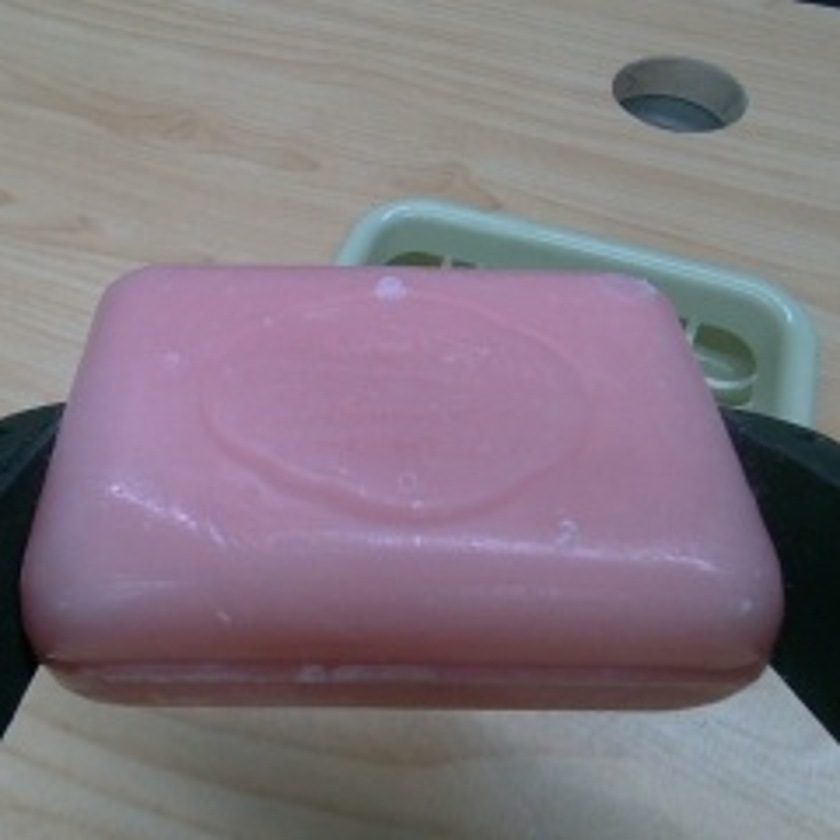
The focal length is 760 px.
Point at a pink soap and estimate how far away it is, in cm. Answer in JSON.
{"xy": [400, 498], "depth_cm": 7.4}
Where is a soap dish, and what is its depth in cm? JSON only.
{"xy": [750, 330], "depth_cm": 19.4}
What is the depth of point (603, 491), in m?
0.075
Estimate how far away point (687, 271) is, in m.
0.197
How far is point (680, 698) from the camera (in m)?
0.074
